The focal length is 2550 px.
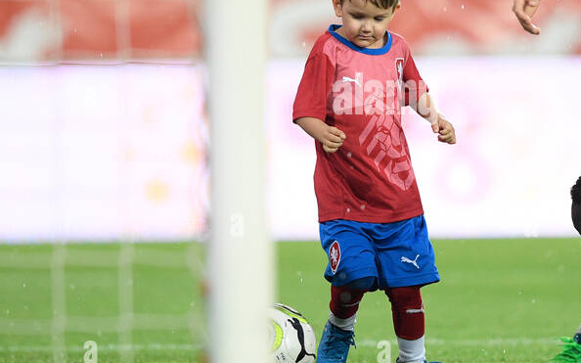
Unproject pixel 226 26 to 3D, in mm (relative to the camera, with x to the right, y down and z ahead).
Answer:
(-133, -321, 5297)

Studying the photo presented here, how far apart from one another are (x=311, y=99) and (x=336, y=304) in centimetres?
75

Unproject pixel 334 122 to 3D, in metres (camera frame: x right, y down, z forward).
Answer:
(0.16, -0.21, 9.29)

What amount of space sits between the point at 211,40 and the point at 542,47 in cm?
1848

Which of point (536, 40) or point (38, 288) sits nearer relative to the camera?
point (38, 288)

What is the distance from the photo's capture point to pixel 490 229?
2018cm

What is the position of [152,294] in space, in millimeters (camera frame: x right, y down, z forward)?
(-809, 658, 14958)

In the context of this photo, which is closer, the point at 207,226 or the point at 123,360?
the point at 207,226

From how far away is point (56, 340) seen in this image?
467 inches

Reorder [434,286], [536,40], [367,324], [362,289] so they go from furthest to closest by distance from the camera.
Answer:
[536,40] > [434,286] > [367,324] > [362,289]

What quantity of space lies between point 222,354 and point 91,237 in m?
15.5

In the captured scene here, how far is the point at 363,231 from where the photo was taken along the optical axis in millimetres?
9078

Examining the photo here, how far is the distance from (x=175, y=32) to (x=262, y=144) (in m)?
17.5

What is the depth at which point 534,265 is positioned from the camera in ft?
56.8

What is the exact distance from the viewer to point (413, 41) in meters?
23.6

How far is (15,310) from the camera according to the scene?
45.6ft

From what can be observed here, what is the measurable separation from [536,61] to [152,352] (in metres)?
9.79

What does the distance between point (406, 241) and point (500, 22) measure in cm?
1488

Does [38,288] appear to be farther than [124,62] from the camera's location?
No

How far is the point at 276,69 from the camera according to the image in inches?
827

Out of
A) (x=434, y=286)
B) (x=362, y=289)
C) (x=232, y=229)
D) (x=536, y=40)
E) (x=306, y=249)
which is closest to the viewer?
(x=232, y=229)

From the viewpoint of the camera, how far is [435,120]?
30.1 feet

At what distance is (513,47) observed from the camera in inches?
934
